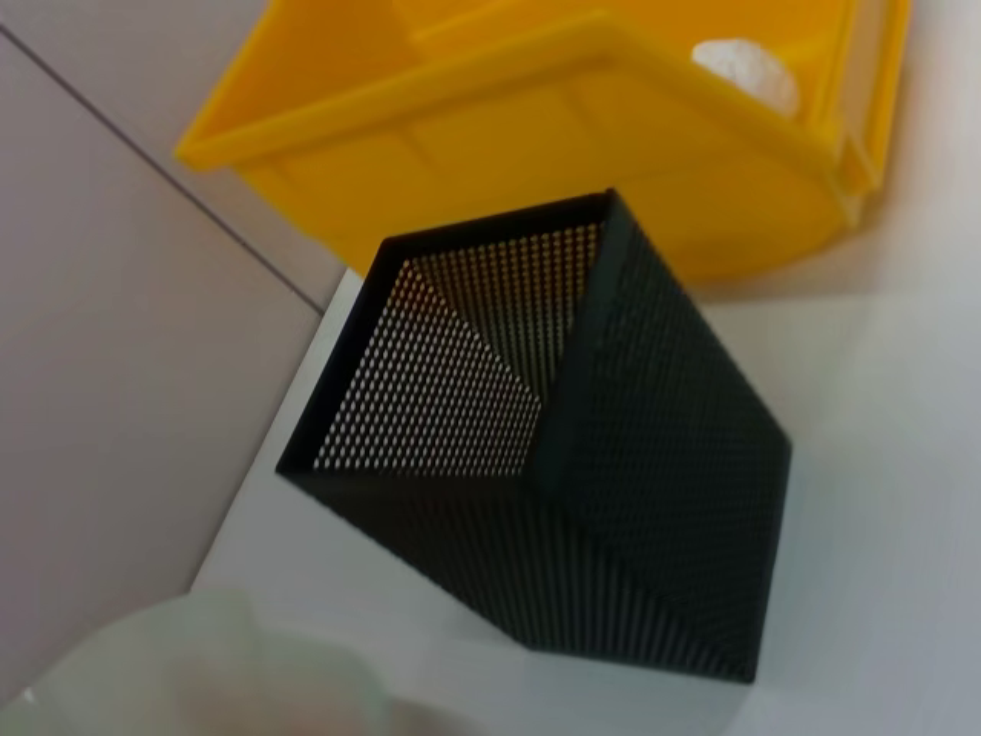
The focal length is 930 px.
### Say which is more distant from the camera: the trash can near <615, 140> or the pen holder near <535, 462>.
The trash can.

